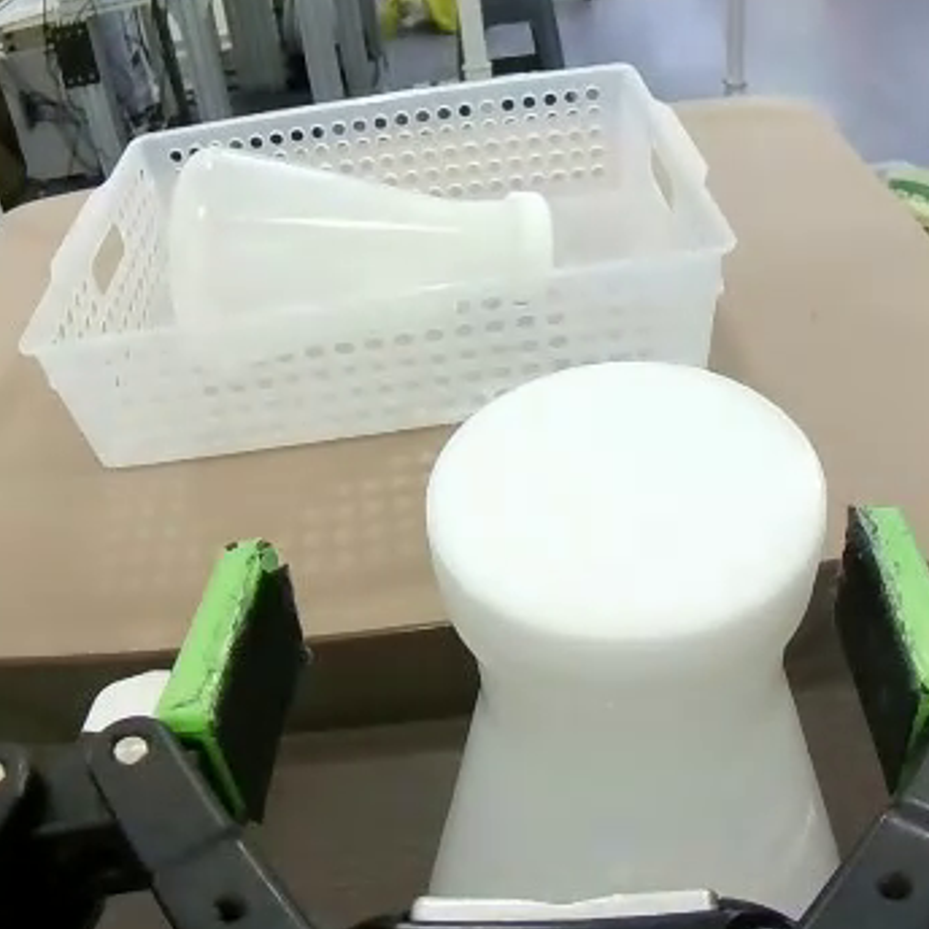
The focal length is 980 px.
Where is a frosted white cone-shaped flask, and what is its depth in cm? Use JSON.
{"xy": [268, 233], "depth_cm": 41.0}
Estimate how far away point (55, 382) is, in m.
0.36
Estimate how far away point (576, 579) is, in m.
0.10
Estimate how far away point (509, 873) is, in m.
0.12
